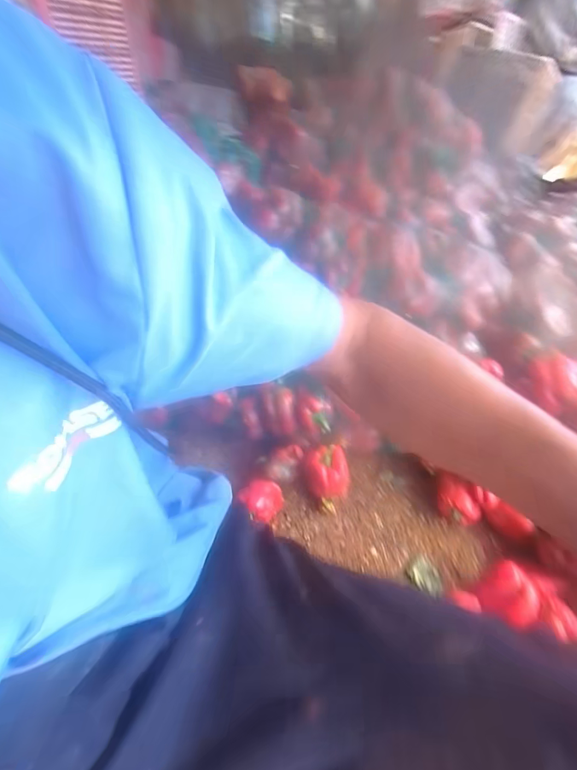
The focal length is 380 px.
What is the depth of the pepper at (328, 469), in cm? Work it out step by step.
Edges: (325, 445), (325, 501)
Real size ~ 11.9 cm
Apparent size = 501 - 445 = 56 px
Distance = focal length * real size / apparent size = 380 * 11.9 / 56 = 80.8 cm
